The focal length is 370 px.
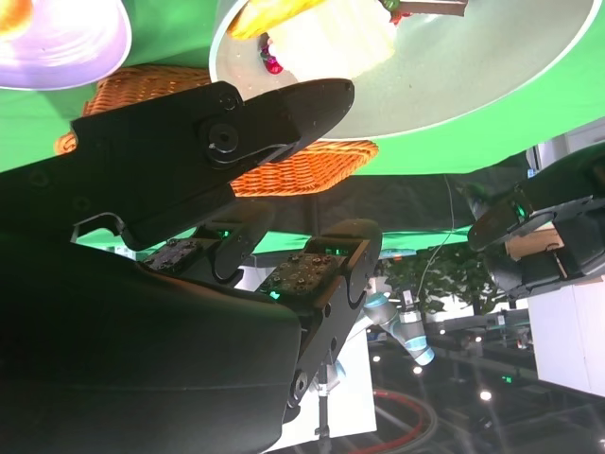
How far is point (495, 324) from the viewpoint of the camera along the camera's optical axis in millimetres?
5823

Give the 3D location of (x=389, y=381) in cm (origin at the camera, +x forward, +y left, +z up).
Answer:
(547.9, -123.1, -232.8)

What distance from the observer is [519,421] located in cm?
429.2

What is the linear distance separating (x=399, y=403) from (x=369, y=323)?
4.14 meters

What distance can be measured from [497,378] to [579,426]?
110.3cm

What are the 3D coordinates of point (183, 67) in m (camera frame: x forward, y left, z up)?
(0.344, 0.116, 0.149)

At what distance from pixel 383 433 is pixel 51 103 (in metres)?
5.24

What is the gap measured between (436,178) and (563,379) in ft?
6.92

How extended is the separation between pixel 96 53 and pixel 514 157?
1216 mm

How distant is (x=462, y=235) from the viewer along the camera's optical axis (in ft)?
3.90

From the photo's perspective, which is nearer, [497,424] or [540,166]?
[540,166]

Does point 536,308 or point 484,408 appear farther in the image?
point 484,408

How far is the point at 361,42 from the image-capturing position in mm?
238

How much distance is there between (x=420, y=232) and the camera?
1.10 meters

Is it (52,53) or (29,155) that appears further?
(29,155)

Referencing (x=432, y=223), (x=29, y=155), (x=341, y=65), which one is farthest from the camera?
(x=432, y=223)

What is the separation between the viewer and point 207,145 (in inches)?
3.00

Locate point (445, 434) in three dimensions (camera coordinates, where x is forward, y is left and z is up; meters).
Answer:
(4.396, -1.667, -2.518)

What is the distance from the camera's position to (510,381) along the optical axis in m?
4.97

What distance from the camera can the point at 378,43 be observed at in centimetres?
23.8

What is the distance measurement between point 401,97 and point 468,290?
4398 millimetres

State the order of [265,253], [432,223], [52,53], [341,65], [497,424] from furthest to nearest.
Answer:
[497,424] > [265,253] > [432,223] > [52,53] > [341,65]

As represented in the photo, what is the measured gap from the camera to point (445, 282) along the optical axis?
4.24m
